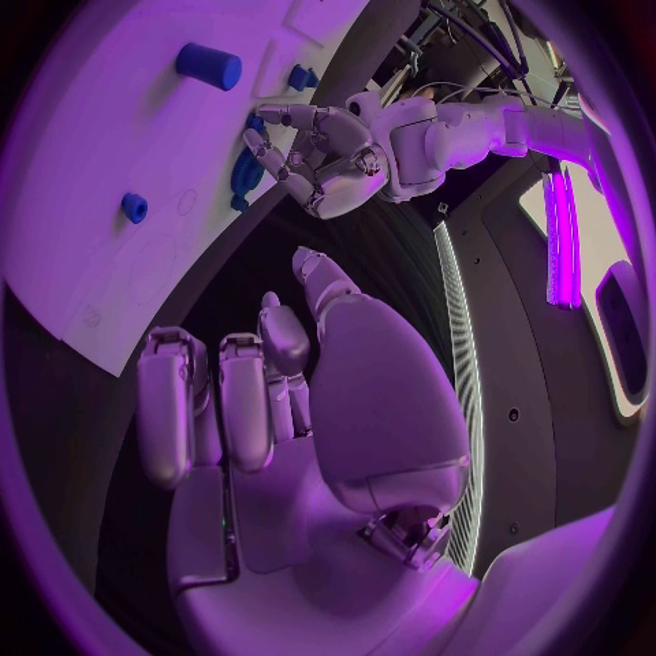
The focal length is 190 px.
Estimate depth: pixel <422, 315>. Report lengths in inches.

59.2

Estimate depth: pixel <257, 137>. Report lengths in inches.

5.7

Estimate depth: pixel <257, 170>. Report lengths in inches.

7.6

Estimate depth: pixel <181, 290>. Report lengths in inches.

8.0

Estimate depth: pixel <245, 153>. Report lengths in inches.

6.6

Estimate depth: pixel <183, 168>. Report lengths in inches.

4.1

